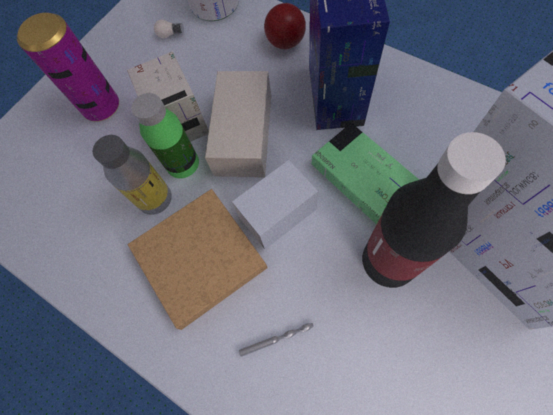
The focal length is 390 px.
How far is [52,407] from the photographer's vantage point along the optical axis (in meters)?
1.139

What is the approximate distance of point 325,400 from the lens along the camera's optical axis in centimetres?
37.6

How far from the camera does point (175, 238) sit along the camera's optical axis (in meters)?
0.427

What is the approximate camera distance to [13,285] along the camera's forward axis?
1.288m

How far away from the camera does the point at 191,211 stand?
0.437m

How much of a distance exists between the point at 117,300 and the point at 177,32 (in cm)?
38.2

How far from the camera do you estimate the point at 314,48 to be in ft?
1.387

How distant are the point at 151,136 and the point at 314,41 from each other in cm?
20.1

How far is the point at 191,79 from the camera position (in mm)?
534

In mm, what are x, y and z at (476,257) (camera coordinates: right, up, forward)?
(198, -50, 382)

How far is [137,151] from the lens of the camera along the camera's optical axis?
392mm

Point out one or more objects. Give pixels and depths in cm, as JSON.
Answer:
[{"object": "bulb", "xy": [167, 28], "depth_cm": 54.8}, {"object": "box", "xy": [171, 91], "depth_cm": 42.9}]

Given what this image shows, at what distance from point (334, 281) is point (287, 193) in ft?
0.357

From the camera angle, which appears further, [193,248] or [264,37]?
[264,37]

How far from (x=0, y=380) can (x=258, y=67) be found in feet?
4.161

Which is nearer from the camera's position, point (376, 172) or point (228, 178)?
point (376, 172)

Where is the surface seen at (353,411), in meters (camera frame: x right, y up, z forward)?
(0.074, -0.196, 0.370)

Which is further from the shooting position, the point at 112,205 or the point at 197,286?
the point at 112,205
